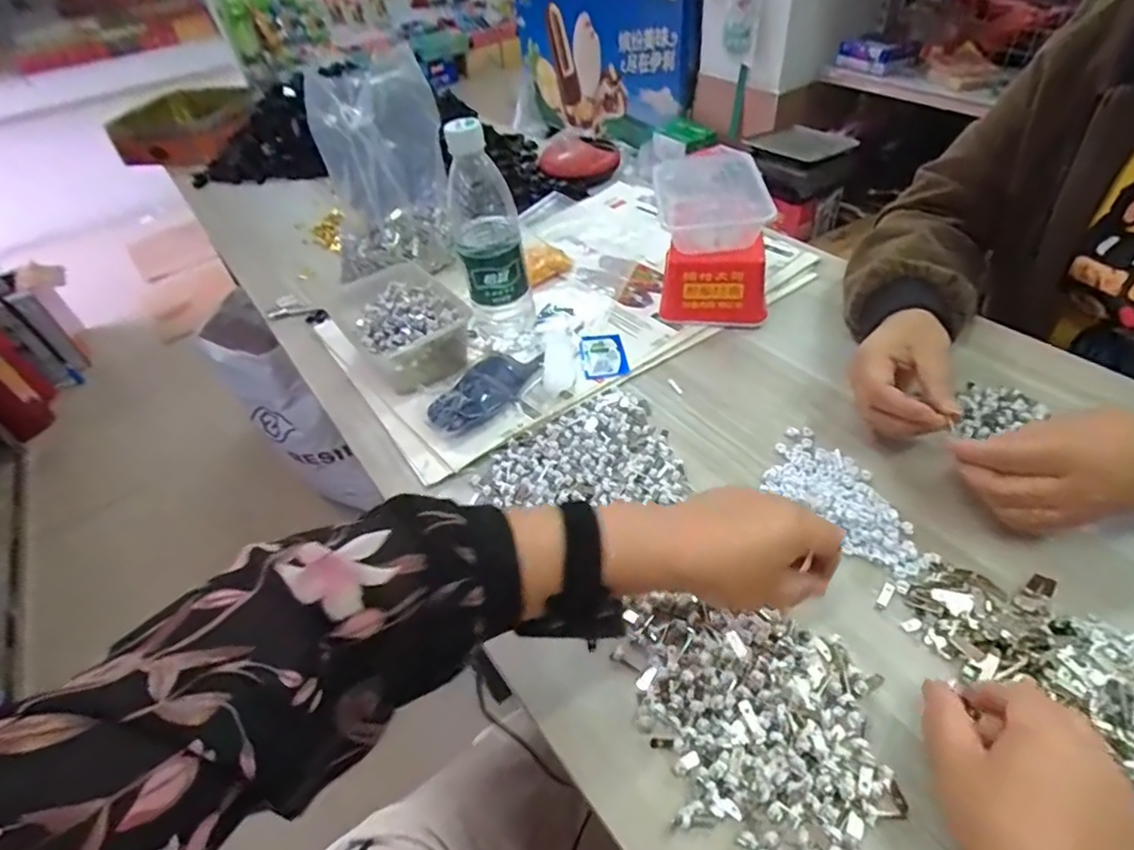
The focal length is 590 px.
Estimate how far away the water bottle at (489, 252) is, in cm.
56.5
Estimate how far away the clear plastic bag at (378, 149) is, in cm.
68.3
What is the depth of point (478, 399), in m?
0.564
